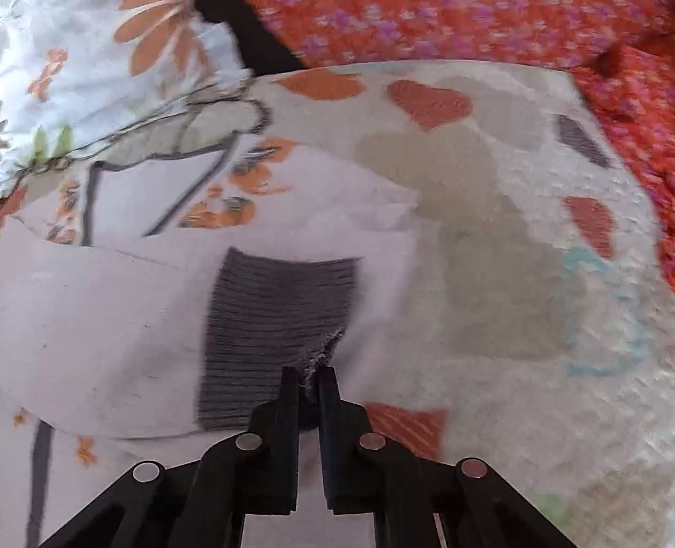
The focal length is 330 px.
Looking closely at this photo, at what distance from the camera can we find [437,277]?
193mm

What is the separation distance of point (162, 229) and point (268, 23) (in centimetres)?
30.9

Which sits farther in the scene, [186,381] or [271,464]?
[186,381]

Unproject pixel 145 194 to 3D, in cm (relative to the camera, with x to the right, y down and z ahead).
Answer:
(-16.1, -7.0, 24.0)

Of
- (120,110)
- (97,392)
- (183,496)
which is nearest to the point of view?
(183,496)

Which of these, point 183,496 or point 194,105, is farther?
point 194,105

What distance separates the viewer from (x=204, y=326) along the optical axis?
168mm

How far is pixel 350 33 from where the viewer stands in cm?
33.8

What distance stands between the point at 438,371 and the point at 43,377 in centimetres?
26.6

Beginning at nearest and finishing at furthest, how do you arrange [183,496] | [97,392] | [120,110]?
[183,496]
[97,392]
[120,110]

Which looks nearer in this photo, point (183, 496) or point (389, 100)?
point (183, 496)

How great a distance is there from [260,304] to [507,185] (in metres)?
0.199

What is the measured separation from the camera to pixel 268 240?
0.200m

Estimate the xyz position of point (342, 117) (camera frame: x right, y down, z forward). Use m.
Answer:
(0.007, -0.138, 0.269)

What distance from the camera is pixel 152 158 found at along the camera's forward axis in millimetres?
270

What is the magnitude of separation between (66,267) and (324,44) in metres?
0.390

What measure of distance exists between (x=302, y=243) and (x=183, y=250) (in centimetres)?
7.8

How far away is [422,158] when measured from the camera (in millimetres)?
238

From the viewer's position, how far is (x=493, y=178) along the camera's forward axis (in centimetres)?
22.6

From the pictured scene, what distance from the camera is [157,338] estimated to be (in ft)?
0.546

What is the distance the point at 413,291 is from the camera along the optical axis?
0.622 feet

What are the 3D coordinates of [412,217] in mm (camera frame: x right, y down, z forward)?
(51, -38, 214)

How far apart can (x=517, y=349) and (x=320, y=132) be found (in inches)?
8.64
